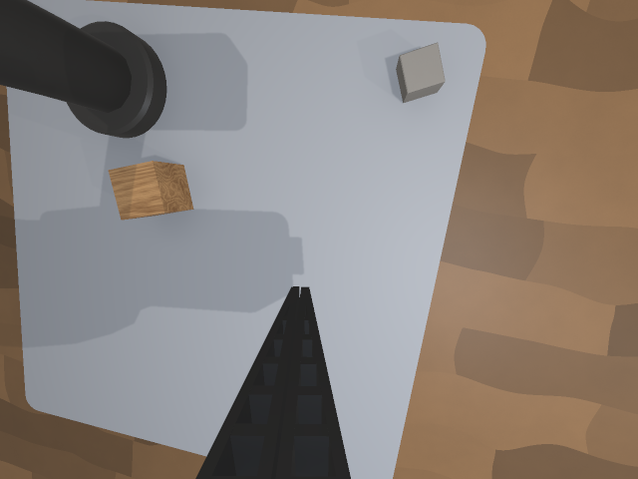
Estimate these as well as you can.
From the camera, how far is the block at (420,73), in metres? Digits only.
0.207
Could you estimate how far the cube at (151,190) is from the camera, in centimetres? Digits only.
23.7
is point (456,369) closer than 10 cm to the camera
Nope.
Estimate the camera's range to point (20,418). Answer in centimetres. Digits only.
36.0
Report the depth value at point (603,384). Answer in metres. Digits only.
0.248
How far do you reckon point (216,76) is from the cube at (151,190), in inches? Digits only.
4.4
